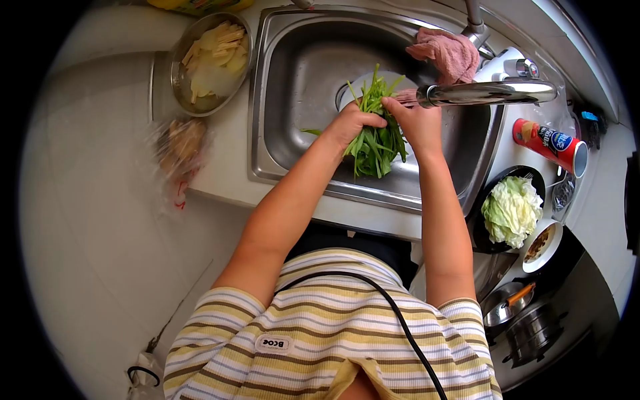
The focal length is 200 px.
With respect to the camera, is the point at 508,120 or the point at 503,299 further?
the point at 503,299

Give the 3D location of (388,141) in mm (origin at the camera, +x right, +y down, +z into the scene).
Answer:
(102, -108, 336)

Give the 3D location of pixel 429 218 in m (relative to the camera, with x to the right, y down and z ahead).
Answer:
(0.154, 0.022, 0.291)

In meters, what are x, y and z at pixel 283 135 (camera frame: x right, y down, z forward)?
(-0.128, -0.189, 0.537)

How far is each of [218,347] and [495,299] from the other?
85.4cm

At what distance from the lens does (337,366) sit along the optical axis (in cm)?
15.1

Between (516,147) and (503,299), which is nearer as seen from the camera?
(516,147)

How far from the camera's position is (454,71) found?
0.791 feet

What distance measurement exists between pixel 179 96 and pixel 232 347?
511mm

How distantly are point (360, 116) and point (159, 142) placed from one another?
46.7 cm

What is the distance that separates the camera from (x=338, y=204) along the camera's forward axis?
1.557 ft

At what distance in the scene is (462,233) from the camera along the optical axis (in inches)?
10.51

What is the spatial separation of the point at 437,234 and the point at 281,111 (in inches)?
18.69

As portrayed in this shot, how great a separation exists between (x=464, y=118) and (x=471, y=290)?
1.472ft

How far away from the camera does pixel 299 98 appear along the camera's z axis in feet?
1.72

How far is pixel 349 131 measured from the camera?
11.98 inches

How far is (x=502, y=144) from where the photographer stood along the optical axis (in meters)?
0.33

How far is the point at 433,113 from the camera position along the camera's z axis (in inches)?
9.48

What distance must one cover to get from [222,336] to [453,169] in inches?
23.82

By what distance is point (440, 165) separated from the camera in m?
0.26
